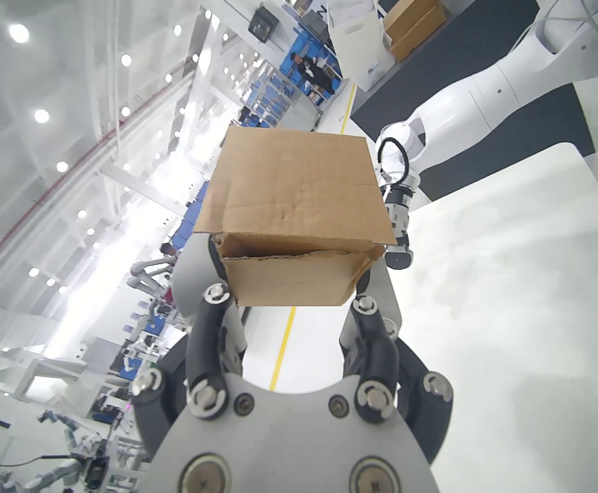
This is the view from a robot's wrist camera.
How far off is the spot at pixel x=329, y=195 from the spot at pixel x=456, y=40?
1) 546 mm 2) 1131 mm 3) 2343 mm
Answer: 2
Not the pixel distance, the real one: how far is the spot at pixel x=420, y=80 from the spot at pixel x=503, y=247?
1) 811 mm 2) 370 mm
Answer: 1
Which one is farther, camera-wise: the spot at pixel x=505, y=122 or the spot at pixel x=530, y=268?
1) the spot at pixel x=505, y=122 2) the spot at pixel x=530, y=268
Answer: 1
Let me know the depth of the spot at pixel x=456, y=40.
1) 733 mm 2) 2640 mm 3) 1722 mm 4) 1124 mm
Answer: 1
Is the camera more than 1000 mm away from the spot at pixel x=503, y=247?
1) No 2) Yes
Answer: 1
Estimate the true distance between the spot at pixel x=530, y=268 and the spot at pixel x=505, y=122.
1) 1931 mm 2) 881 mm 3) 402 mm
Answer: 2
